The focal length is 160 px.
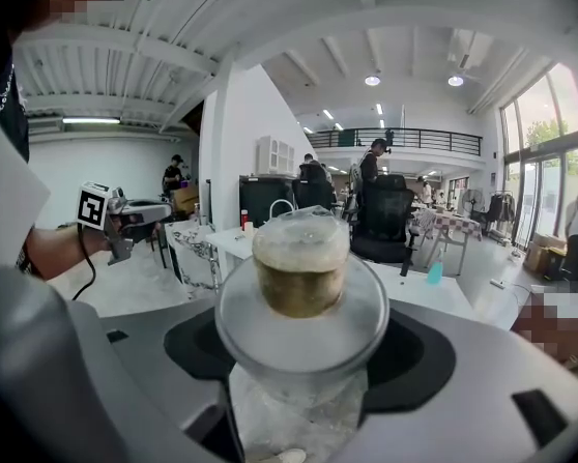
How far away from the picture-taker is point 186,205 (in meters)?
2.44

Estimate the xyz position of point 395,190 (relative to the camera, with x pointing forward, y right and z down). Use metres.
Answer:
(1.399, 1.116, -0.429)

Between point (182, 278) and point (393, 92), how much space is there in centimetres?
869.1

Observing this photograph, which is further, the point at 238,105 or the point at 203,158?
the point at 203,158

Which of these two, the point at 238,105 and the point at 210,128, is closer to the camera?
the point at 238,105

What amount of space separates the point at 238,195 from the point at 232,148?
52.4 cm

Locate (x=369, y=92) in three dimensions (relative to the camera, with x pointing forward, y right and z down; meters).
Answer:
(4.794, 3.375, -6.038)

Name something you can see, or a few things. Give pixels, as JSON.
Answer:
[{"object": "bottle", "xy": [300, 289]}]

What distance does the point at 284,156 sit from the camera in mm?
3194

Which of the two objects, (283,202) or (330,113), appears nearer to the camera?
(283,202)

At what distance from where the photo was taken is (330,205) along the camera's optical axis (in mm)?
1362

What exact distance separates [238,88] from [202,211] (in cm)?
178.5

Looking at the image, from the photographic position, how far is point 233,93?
4.285 ft

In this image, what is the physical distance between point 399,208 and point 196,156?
203.96 inches

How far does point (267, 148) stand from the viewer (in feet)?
9.16

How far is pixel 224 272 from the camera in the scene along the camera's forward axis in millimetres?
1891

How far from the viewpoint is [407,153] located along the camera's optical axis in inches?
181.82

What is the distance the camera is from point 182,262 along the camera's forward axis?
1.52 metres
